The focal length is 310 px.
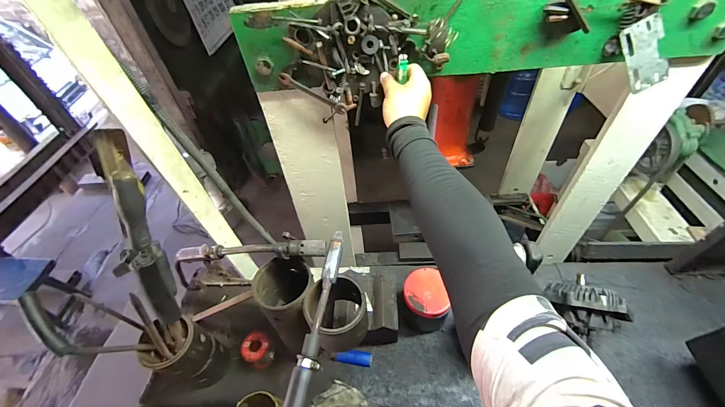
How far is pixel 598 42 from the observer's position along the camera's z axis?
0.478 meters

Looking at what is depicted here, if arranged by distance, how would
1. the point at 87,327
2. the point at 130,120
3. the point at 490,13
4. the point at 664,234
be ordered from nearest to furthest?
1. the point at 130,120
2. the point at 490,13
3. the point at 664,234
4. the point at 87,327

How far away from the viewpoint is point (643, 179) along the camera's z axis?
905mm

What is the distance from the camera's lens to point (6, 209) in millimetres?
1930

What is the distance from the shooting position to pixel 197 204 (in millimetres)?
504

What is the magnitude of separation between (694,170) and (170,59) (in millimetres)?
2182

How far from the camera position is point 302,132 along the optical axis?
1.988 feet

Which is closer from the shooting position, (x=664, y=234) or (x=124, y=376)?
(x=664, y=234)

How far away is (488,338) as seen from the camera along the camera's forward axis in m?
0.261

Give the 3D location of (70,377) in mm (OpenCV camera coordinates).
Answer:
(-1623, 970, 1722)

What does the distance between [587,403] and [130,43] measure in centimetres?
196.3

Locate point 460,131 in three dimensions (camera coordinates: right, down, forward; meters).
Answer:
(0.231, -0.171, 0.733)

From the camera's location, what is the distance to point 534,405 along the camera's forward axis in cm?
21.7

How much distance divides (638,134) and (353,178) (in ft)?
2.461

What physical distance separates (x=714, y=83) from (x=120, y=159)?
2.054m

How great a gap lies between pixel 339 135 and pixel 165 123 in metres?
0.577

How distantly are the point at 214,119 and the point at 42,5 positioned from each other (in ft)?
5.863

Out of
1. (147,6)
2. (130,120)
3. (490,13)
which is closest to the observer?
(130,120)

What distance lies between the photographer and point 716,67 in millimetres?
1282

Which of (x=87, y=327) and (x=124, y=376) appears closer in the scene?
(x=124, y=376)

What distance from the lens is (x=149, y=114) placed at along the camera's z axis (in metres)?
0.389

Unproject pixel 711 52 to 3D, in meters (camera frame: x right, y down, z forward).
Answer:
(0.554, -0.240, 0.492)

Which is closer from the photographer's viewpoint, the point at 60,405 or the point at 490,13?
the point at 490,13
